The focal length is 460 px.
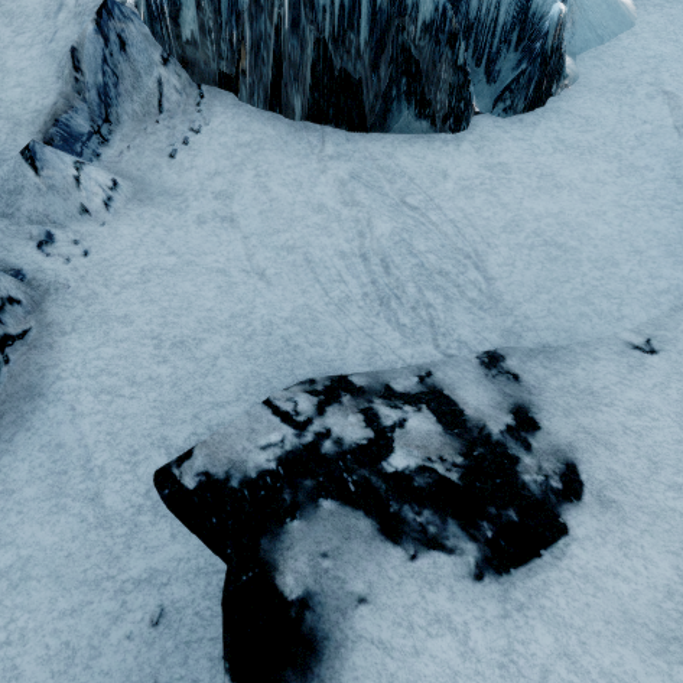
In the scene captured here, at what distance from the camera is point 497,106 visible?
5.70 metres

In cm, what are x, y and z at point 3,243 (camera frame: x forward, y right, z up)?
(360, -273, 78)

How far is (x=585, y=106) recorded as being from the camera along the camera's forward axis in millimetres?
6275

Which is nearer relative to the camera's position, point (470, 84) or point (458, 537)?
point (458, 537)

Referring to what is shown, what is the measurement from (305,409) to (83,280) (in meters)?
2.10

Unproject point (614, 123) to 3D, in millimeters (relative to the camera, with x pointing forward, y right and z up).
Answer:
(6122, 3216, 2545)

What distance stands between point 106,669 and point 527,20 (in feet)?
22.9

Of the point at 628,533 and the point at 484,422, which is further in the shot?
the point at 484,422

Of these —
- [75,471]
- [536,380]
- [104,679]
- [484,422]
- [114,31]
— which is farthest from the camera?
[114,31]

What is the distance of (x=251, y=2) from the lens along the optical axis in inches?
175

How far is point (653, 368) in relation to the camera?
4.04m

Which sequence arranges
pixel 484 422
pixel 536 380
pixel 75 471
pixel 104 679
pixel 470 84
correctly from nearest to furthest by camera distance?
pixel 104 679, pixel 75 471, pixel 484 422, pixel 536 380, pixel 470 84

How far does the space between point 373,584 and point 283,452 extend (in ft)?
3.27

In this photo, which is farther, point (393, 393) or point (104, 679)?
point (393, 393)

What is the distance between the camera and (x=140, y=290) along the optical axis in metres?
3.70

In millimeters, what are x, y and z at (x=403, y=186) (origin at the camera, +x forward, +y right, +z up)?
(4919, 600, 1521)

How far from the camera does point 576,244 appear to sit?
4860 mm

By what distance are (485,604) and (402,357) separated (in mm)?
1920

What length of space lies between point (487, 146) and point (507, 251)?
1.46 metres

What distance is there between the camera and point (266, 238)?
170 inches

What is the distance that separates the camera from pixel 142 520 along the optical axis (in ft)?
9.09

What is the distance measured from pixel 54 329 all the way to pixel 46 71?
9.77ft

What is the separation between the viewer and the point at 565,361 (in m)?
4.06
